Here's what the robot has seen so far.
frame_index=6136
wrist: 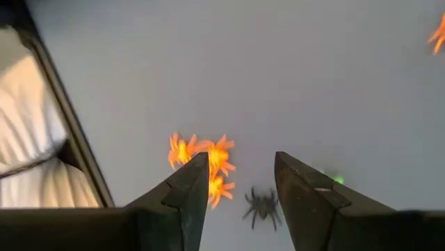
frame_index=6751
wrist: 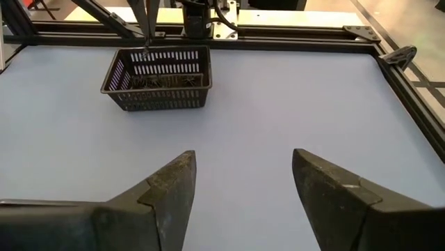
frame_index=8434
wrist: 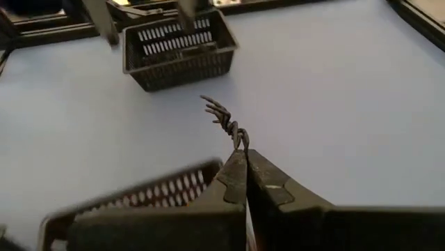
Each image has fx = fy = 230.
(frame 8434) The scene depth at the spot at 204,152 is 27 cm.
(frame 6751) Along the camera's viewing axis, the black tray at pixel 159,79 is 40 cm out.
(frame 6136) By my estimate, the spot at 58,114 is 25 cm from the camera.
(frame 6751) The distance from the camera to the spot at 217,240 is 24 cm.
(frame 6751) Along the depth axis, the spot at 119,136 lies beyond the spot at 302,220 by 7 cm.
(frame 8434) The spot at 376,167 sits 24 cm from the camera.
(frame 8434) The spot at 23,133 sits 31 cm from the camera.
